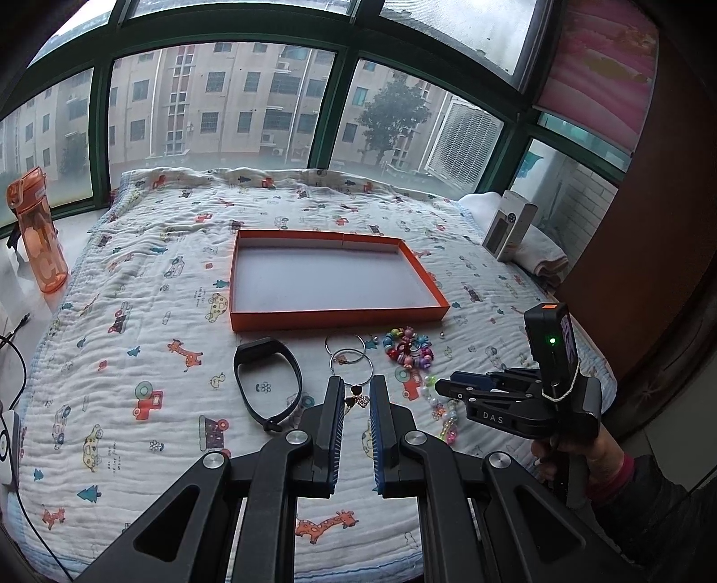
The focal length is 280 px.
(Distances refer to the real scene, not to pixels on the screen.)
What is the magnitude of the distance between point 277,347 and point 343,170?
61.2 centimetres

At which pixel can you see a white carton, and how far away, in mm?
[510,230], 605 mm

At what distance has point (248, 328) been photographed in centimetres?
30.7

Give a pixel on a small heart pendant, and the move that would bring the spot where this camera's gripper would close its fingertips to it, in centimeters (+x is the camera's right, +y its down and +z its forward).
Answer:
[356,391], offset (-0.3, 5.1, 16.0)

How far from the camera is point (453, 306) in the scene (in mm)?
456

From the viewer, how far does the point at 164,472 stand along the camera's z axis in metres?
0.166

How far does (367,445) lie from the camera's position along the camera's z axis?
247 mm

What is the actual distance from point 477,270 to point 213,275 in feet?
1.767

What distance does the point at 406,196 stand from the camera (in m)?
0.788

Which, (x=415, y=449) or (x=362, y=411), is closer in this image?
(x=415, y=449)

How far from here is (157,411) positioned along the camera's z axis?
20.6 cm

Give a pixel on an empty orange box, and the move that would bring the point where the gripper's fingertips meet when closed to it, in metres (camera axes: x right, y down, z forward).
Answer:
(337, 316), offset (-0.027, -0.029, 0.208)

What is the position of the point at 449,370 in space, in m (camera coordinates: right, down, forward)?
(0.119, 0.077, 0.346)

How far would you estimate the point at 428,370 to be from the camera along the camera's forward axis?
33.8 cm

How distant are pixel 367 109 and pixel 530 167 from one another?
2.655 feet

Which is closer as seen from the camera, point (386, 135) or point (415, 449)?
point (415, 449)

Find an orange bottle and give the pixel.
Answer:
(38, 233)

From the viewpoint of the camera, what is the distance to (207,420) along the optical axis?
22.0 cm

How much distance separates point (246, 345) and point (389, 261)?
0.320 metres

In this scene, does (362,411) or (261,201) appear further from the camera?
(261,201)

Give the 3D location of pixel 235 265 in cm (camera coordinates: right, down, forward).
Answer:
(-18.1, -6.8, 36.8)
